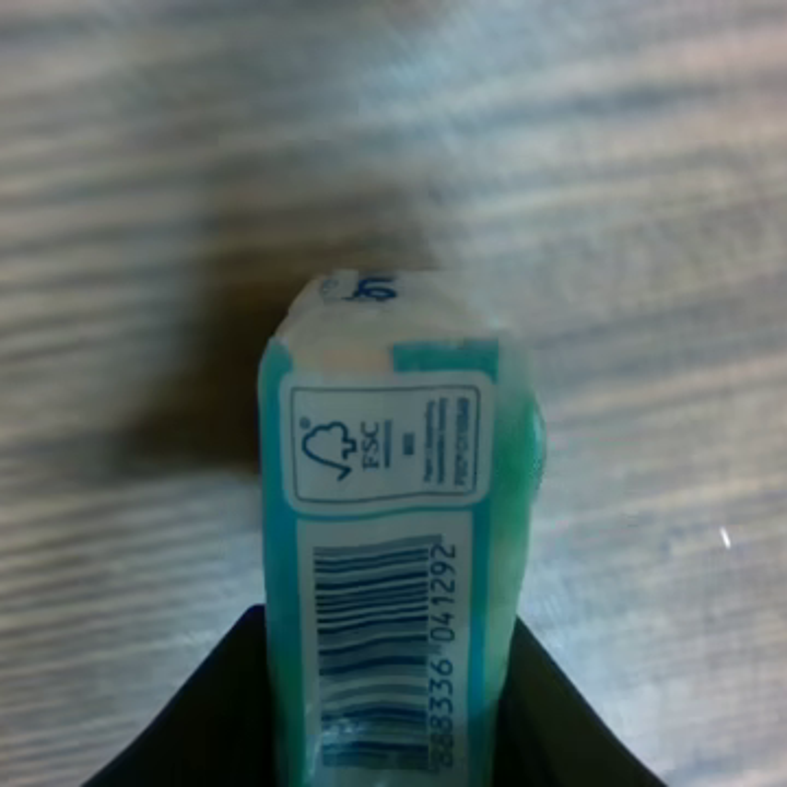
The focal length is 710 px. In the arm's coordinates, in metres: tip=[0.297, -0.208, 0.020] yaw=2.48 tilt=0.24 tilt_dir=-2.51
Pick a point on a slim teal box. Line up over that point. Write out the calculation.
Slim teal box: at (403, 545)
Where the gripper would land: (353, 646)
Error right in the image: about 0.003 m
Error up in the image: about 0.025 m
Image right, in the arm's axes = (cos(yaw), sin(yaw)) = (cos(2.48), sin(2.48)) = (-0.789, 0.614)
Image up, in the arm's axes = (-sin(yaw), cos(yaw)) = (-0.614, -0.789)
Move = error right * image right + error up * image up = 0.003 * (-0.789, 0.614) + 0.025 * (-0.614, -0.789) = (-0.018, -0.018) m
Target = tip + move = (0.297, -0.208) + (-0.018, -0.018) = (0.279, -0.226) m
Distance to move = sqrt((-0.018)^2 + (-0.018)^2) = 0.025 m
Lined up to begin with (within 0.02 m)? 0.025 >= 0.02, so no
